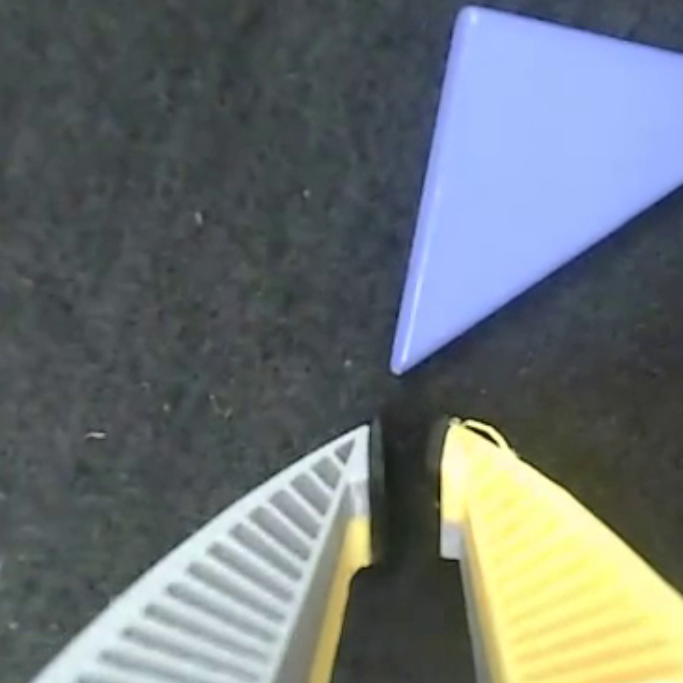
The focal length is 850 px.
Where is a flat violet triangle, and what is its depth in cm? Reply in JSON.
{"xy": [566, 170], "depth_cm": 11.3}
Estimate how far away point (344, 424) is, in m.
0.123
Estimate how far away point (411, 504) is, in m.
0.126
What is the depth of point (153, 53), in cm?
11.3
